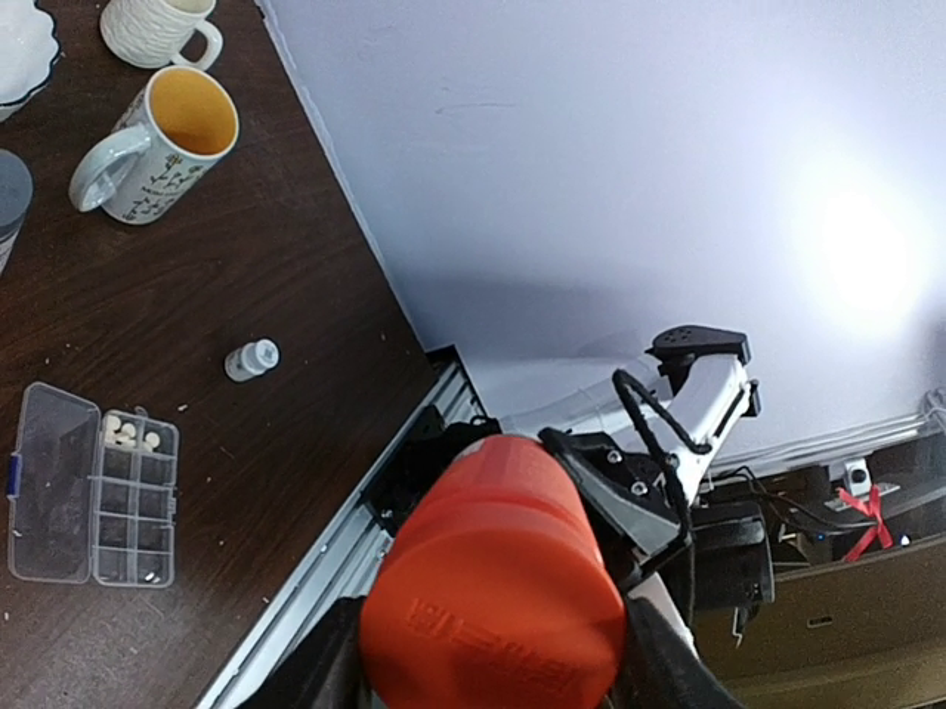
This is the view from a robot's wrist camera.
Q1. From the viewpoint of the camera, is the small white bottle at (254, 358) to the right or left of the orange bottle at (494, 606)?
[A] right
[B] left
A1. [B] left

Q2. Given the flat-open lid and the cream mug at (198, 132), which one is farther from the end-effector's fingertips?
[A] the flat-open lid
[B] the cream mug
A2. [B] the cream mug

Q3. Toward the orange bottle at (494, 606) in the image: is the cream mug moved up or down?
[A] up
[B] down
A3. [B] down

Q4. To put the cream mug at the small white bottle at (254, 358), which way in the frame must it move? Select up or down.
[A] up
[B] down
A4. [B] down

